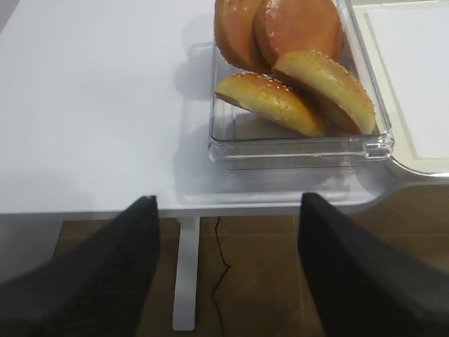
The overall length of the bun near (259, 94) works out to 8.2 cm.
The distance from the camera to the bun near (259, 94) is 24.1 cm.
